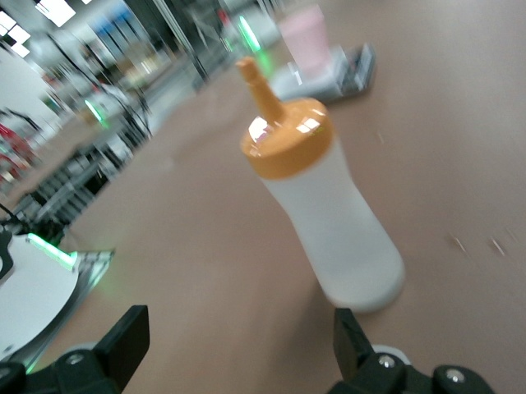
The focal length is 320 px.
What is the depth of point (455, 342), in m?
0.20
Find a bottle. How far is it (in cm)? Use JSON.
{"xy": [291, 145], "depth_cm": 14.0}
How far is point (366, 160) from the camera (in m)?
0.38
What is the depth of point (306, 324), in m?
0.27
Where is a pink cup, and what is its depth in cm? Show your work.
Position in the image: (304, 32)
Opposite edges: (290, 52), (326, 34)
Span in pixels = sqrt((326 - 290)^2 + (52 - 34)^2) = 40 px
True span: about 6.7 cm
Distance = focal length * true span / span in pixels = 320 * 6.7 / 40 = 53.6 cm
